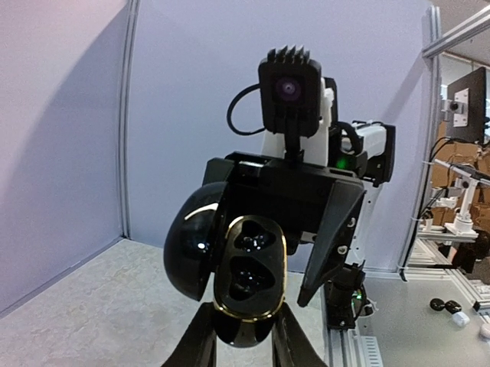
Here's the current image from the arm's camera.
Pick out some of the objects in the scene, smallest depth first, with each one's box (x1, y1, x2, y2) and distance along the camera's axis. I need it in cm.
1. black round object: [163, 182, 227, 300]; 7.8 cm
2. black round object: [276, 77, 302, 102]; 13.8 cm
3. black round object: [445, 300, 462, 314]; 51.3 cm
4. black round object: [430, 298, 446, 311]; 53.3 cm
5. white plastic object: [445, 179, 478, 238]; 98.8 cm
6. white plastic object: [435, 196, 459, 209]; 99.3 cm
7. white plastic object: [422, 218, 433, 232]; 106.1 cm
8. cardboard box: [431, 207, 456, 226]; 110.0 cm

